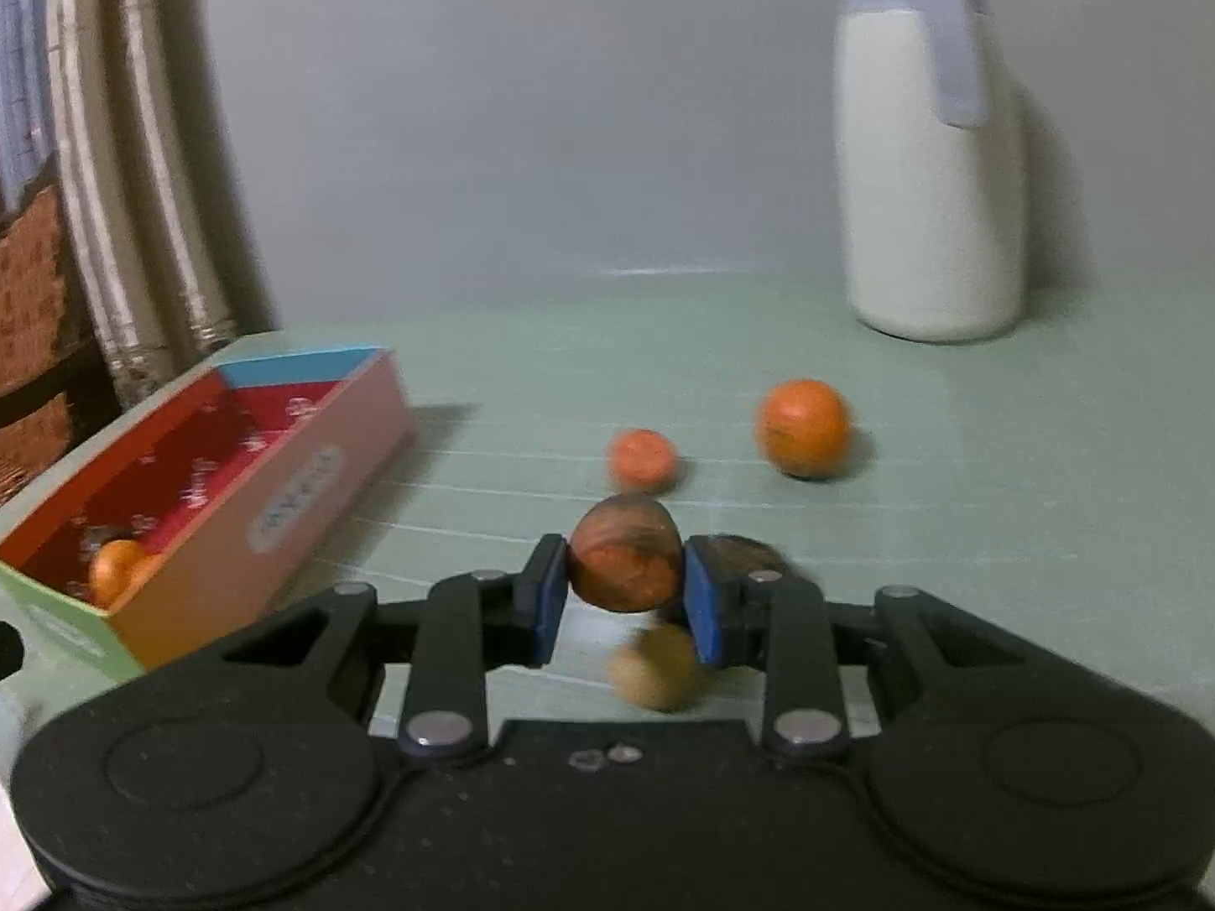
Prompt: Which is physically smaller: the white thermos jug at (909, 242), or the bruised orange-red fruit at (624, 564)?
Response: bruised orange-red fruit

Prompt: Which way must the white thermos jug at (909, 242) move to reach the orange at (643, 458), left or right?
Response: left

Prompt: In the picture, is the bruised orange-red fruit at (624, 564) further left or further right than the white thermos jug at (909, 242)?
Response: left

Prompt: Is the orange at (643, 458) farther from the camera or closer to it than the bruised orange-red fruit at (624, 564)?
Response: farther

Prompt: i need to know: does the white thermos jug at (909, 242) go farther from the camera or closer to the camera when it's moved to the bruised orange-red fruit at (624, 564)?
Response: closer

